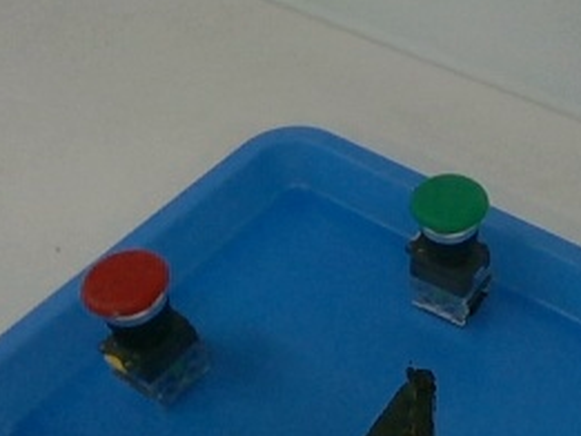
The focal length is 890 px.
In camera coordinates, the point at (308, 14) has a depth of 70 centimeters.
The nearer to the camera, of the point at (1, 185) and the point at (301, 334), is the point at (301, 334).
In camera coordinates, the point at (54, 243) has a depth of 55 centimeters.
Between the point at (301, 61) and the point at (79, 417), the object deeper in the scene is the point at (301, 61).
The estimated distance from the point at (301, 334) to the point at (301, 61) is 25 centimeters.
